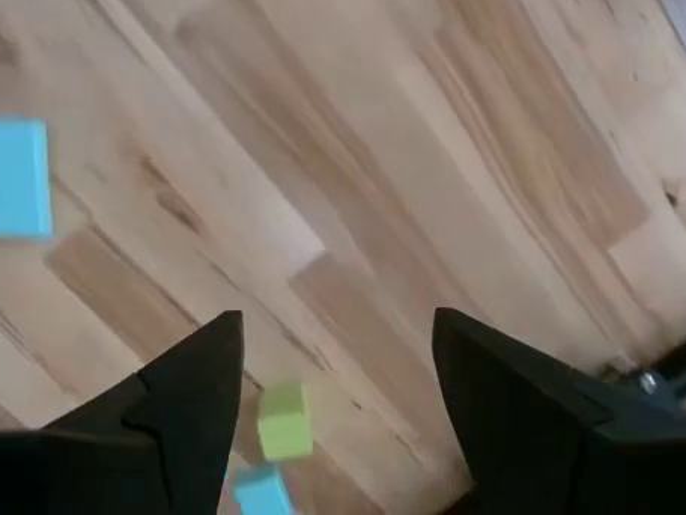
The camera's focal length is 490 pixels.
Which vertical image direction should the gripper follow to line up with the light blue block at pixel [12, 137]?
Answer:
Up
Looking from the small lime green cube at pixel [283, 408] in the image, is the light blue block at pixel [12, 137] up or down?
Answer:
Up
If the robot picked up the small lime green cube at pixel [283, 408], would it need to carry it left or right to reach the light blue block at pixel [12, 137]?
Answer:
Left
